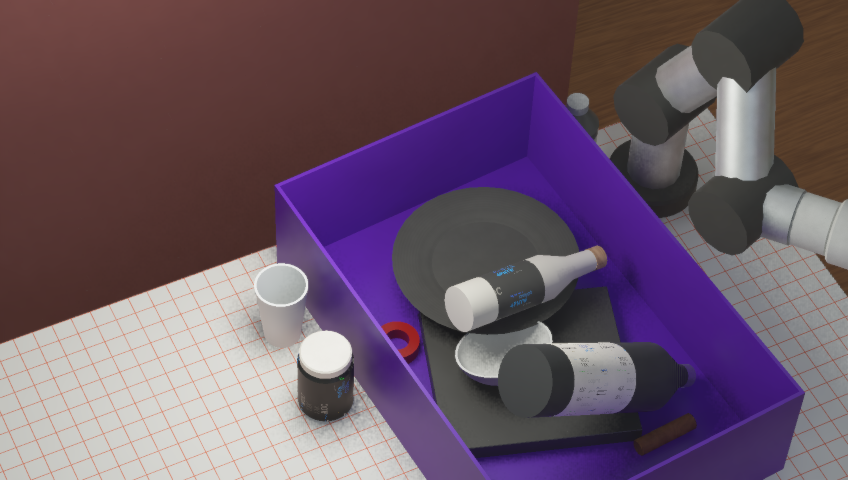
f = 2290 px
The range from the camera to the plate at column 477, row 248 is 3.0 metres.
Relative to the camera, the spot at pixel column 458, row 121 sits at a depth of 3.0 metres.
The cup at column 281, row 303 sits 3.0 metres from the camera.
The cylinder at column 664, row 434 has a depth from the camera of 2.9 metres.
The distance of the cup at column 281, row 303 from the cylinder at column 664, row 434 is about 0.5 metres.
